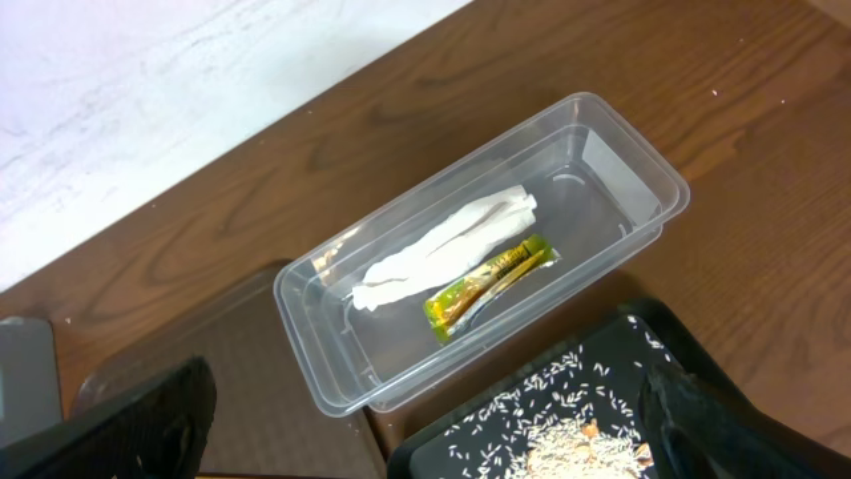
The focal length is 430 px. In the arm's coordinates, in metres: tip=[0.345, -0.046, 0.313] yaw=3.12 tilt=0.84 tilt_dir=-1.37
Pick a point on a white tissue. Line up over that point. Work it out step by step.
White tissue: pixel (492, 218)
Where the gripper would land: (507, 410)
Error right in the image ≈ -0.003 m
Error up in the image ≈ 0.170 m
Image right, in the arm's axes = (cos(yaw), sin(yaw)) = (cos(3.12), sin(3.12)) = (-1.000, 0.022)
Image up, in the arm's axes = (-sin(yaw), cos(yaw)) = (-0.022, -1.000)
Move = error right × image right + error up × image up = -0.003 × (-1.000, 0.022) + 0.170 × (-0.022, -1.000) = (-0.001, -0.170) m
New position = tip + move = (0.345, -0.046) + (-0.001, -0.170) = (0.344, -0.216) m
Distance to move = √((-0.001)² + (-0.170)²) = 0.170 m
Lined up to begin with (within 0.02 m)? 0.170 ≥ 0.02, so no
